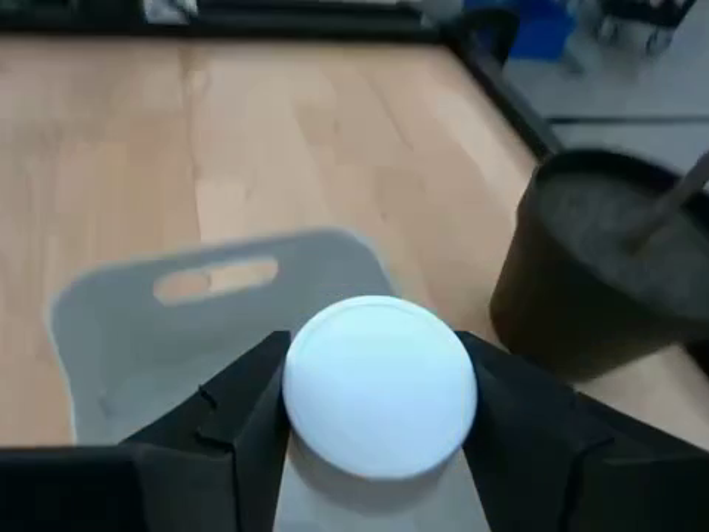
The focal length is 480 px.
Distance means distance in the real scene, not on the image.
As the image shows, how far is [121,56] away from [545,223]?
15.41 inches

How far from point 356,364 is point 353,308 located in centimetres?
1.2

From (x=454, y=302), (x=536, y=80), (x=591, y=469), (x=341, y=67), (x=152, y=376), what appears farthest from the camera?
(x=536, y=80)

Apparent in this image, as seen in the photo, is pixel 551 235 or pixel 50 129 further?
pixel 50 129

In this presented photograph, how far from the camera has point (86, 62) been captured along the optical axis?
401 mm

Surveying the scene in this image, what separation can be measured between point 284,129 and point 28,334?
9.65 inches

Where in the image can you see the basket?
(217, 302)

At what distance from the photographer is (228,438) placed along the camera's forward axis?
5.9 cm

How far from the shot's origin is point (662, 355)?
322 mm

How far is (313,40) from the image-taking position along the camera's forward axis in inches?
19.72

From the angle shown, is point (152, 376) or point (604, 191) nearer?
point (152, 376)

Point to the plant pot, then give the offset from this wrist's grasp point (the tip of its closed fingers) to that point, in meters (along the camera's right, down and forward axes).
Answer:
(629, 266), offset (0.134, -0.019, 0.137)

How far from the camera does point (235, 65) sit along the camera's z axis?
444 millimetres

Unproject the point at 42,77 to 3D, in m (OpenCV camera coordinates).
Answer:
(-0.260, -0.157, 0.376)

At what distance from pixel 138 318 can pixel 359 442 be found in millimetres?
169

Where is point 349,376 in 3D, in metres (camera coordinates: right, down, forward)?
(-0.001, 0.020, 0.085)

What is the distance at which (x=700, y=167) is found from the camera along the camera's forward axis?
0.748ft

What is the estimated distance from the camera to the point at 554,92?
7.265 ft

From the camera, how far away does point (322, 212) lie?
1.127 feet
